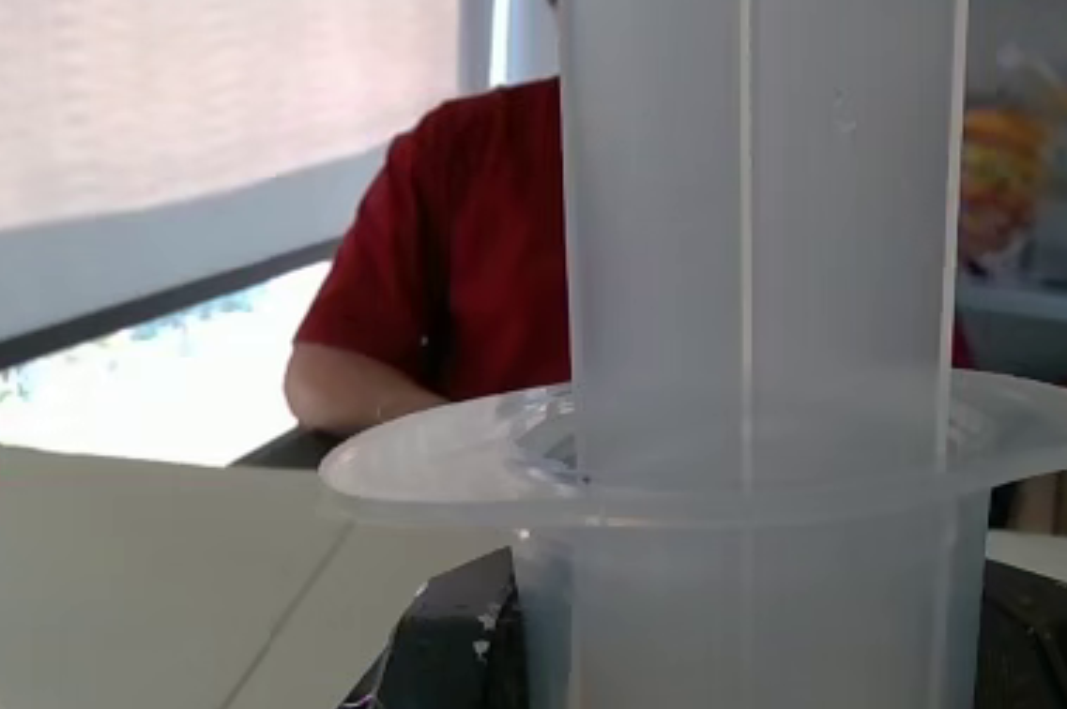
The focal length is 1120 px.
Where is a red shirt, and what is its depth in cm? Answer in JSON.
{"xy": [446, 288], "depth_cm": 104.6}
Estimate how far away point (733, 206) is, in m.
0.077
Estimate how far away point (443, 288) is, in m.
1.046
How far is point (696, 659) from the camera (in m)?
0.082
